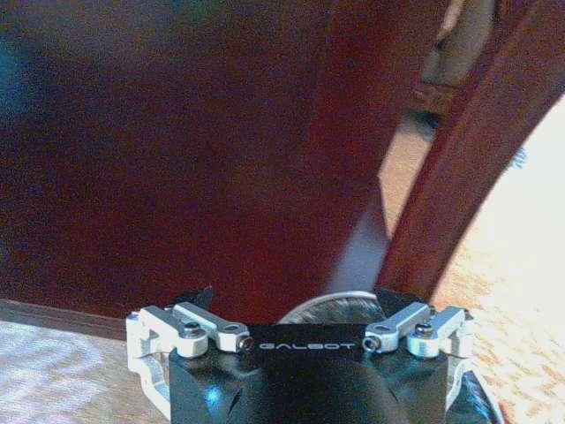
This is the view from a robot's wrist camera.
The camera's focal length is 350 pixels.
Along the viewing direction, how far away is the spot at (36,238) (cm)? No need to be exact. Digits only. 59
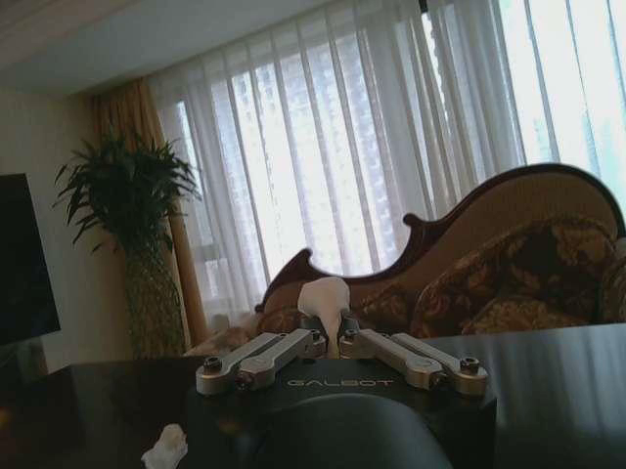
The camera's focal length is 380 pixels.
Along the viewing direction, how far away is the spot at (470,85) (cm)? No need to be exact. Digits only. 219
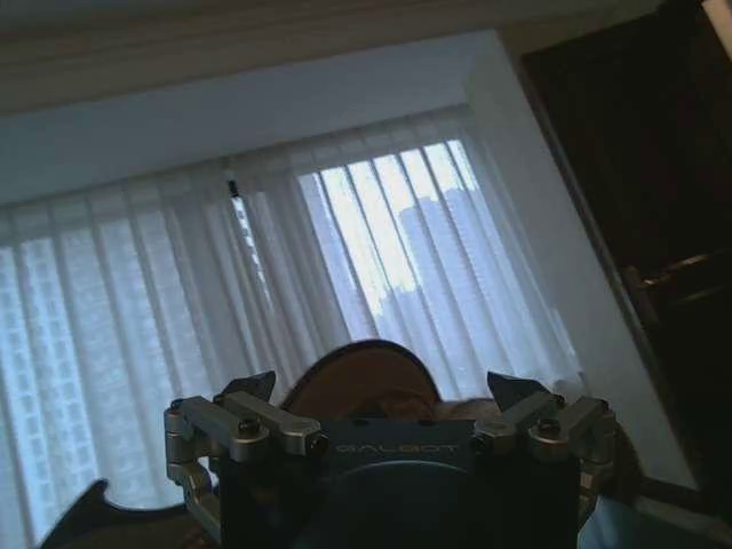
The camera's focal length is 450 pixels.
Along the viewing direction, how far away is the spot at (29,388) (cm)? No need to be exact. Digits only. 215
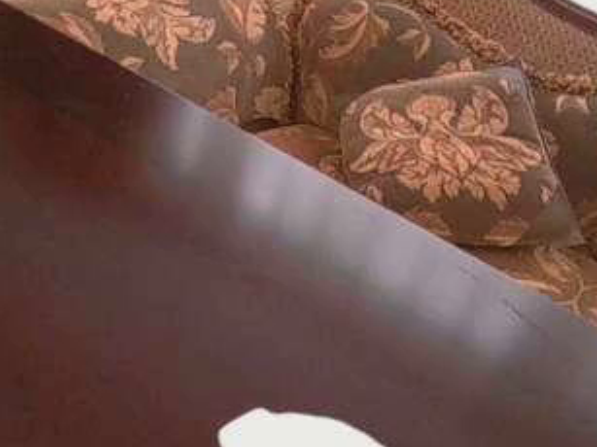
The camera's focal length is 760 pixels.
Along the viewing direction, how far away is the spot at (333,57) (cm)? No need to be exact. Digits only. 141
